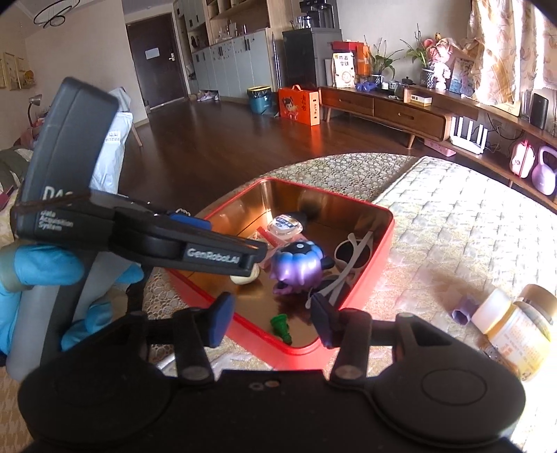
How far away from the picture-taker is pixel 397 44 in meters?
1.447

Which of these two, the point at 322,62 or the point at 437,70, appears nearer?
the point at 437,70

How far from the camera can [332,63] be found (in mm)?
1754

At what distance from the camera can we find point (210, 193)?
148.1 cm

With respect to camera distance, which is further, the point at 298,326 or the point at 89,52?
the point at 89,52

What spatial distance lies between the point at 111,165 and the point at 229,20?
12.214 feet

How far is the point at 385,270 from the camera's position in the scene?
0.275 metres

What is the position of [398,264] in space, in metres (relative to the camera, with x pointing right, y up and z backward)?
(0.147, -0.032, -0.280)

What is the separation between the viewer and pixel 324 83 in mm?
1981

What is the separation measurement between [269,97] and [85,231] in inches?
112.62

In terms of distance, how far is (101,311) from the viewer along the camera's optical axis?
0.141 m

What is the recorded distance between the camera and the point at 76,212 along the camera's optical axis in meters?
0.091

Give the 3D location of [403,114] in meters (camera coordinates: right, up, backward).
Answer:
(0.897, 0.850, -1.477)

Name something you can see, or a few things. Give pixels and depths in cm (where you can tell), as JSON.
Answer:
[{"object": "white cap", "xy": [491, 311]}, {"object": "small purple tube", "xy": [463, 312], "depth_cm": 19.9}]

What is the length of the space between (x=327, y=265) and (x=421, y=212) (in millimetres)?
213

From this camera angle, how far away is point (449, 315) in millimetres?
216

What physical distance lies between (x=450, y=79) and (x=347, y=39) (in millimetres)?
1042

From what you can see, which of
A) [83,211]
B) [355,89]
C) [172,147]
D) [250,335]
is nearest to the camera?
[83,211]
